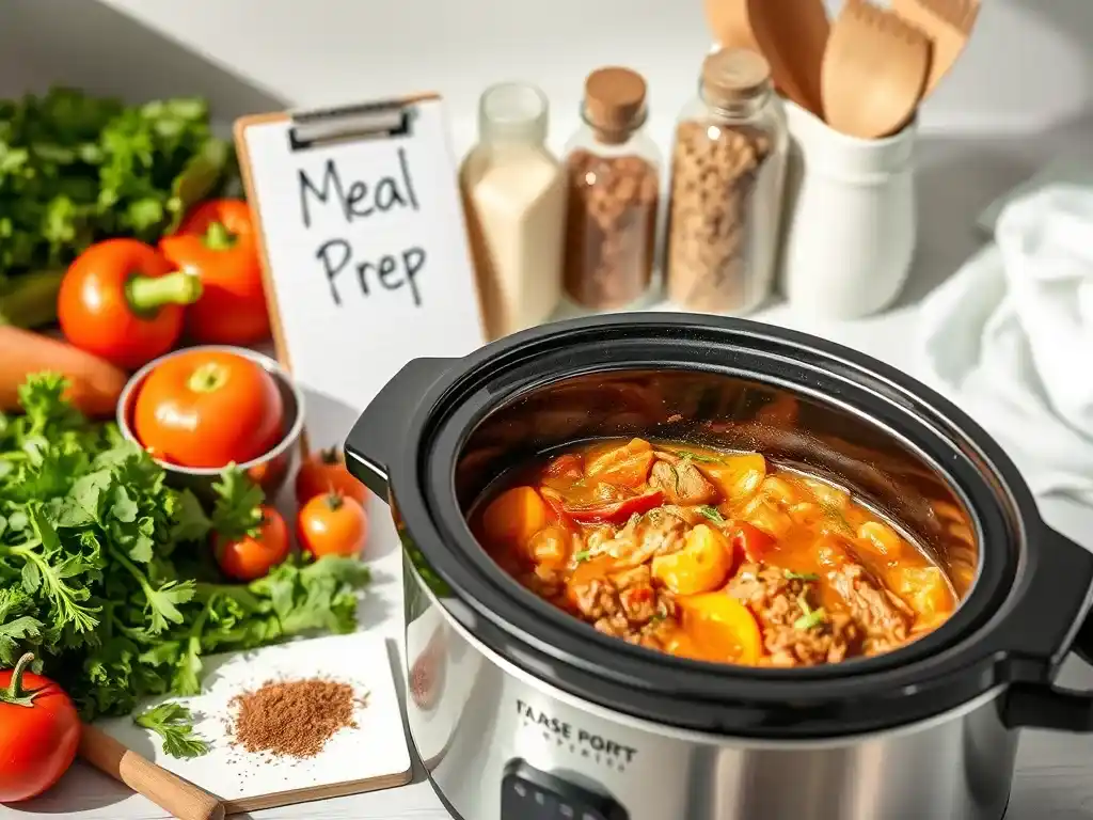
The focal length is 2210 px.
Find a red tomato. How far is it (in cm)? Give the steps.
Pixel: (209, 410)
Edge pixels: (133, 411), (283, 408)
Span in the image = sqrt((283 - 133)**2 + (411 - 408)**2) = 150 px
Actual span ~ 8.7 cm
Distance from the camera = focal length * actual span / span in the image = 2210 * 8.7 / 150 = 128.2 cm
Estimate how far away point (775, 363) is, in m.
1.132
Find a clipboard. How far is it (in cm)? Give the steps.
Pixel: (359, 241)
Edge pixels: (338, 107), (408, 409)
Span in the image = sqrt((408 - 338)**2 + (409 - 107)**2) = 310 px
Actual span ~ 19.4 cm
Distance from the camera = focal length * actual span / span in the image = 2210 * 19.4 / 310 = 138.3 cm
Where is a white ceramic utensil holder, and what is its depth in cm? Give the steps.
Pixel: (846, 219)
Edge pixels: (846, 136), (846, 317)
Span in the image = 317 - 136 = 181 px
Actual span ~ 11.7 cm
Distance from the camera = focal length * actual span / span in the image = 2210 * 11.7 / 181 = 142.9 cm
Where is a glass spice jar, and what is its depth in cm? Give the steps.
Pixel: (726, 188)
Edge pixels: (715, 311), (739, 48)
Span in the image = sqrt((739 - 715)**2 + (311 - 48)**2) = 264 px
Actual span ~ 16.8 cm
Distance from the camera = focal length * actual span / span in the image = 2210 * 16.8 / 264 = 140.6 cm
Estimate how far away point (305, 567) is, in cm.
126.6
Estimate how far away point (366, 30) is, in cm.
151.0
